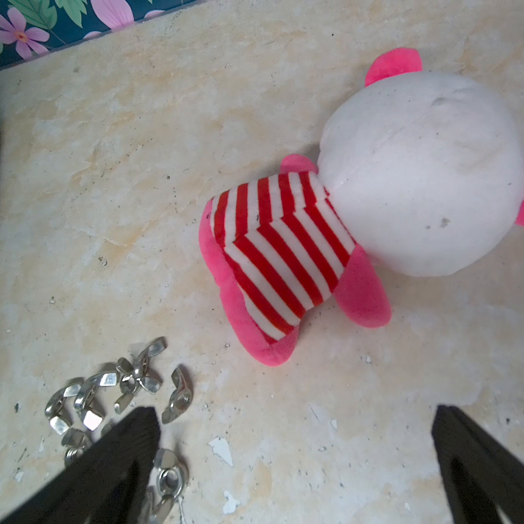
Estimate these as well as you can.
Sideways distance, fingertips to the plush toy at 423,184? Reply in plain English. Looks like 6.5 centimetres to the right.
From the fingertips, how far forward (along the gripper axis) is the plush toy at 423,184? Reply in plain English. Still 7.6 centimetres.
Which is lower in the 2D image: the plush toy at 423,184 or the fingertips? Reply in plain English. The fingertips are lower in the 2D image.
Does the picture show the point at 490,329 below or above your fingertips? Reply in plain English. In the picture, the point at 490,329 is above the fingertips.
